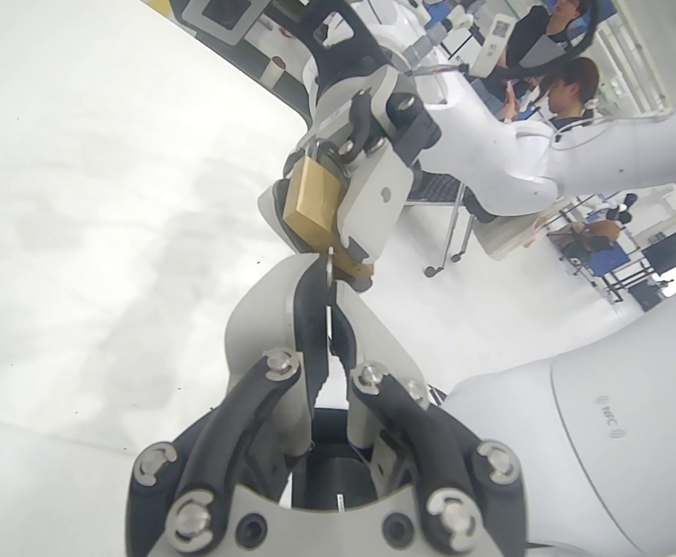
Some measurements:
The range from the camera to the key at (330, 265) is 12.9 centimetres.
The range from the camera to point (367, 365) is 9.5 centimetres.
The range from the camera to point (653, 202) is 432.8 centimetres.
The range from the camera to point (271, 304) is 10.7 centimetres.
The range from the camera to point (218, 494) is 6.1 centimetres.
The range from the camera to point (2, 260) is 22.0 centimetres.
